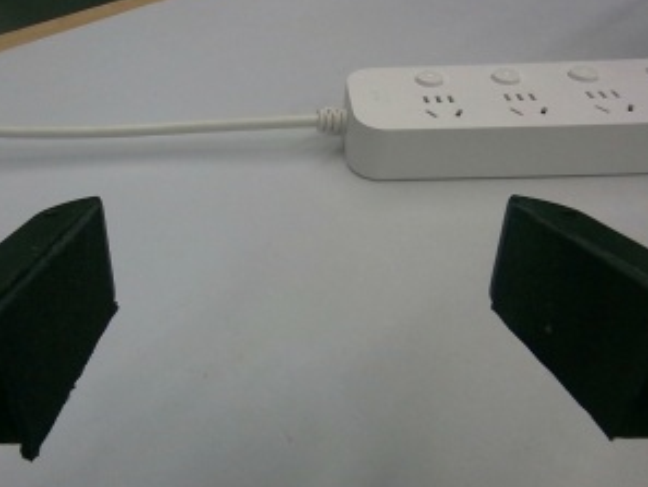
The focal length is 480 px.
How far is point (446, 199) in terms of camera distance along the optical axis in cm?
25.0

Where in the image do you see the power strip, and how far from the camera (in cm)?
(550,116), 25.0 cm

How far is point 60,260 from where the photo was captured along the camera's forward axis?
7.6 cm

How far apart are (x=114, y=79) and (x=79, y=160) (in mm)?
106

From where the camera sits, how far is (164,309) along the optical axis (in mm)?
194

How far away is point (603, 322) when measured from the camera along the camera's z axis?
8.1 cm

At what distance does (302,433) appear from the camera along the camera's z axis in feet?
0.522

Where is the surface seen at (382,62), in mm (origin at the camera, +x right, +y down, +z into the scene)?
(44, -140, 371)

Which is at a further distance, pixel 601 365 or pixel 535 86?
pixel 535 86

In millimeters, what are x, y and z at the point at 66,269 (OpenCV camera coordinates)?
(-45, 5, 78)

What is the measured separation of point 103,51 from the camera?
0.380 m

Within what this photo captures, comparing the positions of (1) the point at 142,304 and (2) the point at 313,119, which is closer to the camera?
(1) the point at 142,304

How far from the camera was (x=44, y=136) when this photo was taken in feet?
0.878

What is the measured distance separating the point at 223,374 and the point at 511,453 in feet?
0.327

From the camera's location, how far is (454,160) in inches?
9.97

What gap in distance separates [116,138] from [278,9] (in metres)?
0.247

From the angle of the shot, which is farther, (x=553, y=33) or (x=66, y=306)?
(x=553, y=33)

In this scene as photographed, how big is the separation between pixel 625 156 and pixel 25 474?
11.81 inches
